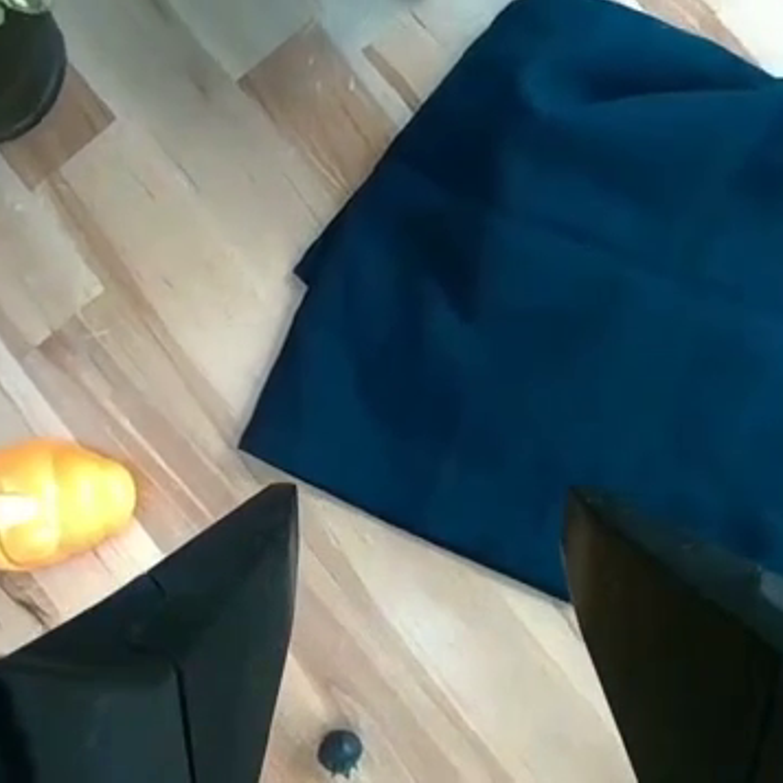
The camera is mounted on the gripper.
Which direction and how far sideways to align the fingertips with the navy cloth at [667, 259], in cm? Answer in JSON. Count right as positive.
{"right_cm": 9.1}
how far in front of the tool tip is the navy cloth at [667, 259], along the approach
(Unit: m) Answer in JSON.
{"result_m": 0.149}
